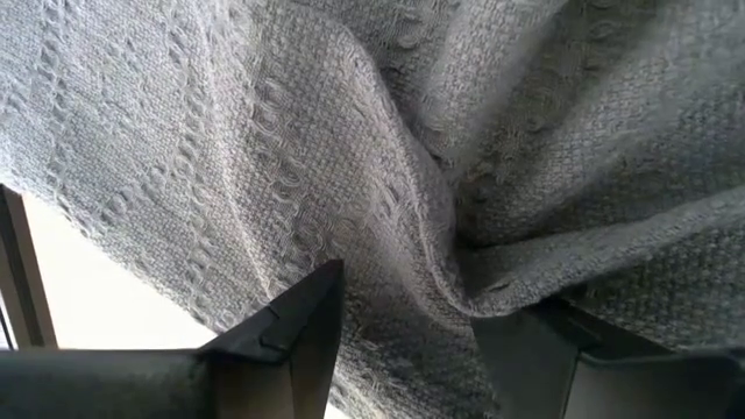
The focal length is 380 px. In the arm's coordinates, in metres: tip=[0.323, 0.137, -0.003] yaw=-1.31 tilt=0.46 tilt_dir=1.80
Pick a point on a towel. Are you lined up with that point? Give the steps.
Towel: pixel (460, 274)
Spot straight below the gripper: (410, 278)
Offset right in the picture ≈ 0.016 m
Offset up in the picture ≈ 0.011 m
Picture right, in the arm's axes = (cos(yaw), sin(yaw)) = (cos(-1.31), sin(-1.31)) = (0.258, -0.966)
Picture up, in the arm's axes = (-sin(yaw), cos(yaw)) = (0.966, 0.258)
Move = offset right · picture right + offset up · picture up = 0.016 · (0.258, -0.966) + 0.011 · (0.966, 0.258) = (0.015, -0.013) m
Target = tip + move = (0.323, 0.137) + (0.015, -0.013) = (0.338, 0.124) m
Distance to move = √(0.015² + (-0.013)²) = 0.01985 m
Lined up (within 0.02 m)? 0.01985 < 0.02, so yes
